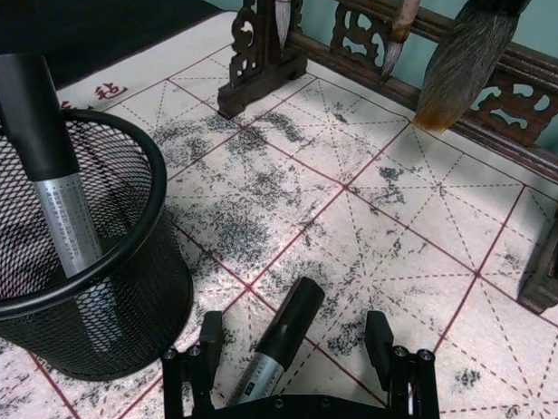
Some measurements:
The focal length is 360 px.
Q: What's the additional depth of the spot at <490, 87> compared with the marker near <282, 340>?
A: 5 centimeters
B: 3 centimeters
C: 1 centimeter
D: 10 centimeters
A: B
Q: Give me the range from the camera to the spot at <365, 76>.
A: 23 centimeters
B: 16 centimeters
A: A
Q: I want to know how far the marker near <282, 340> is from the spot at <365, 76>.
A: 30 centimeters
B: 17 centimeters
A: B
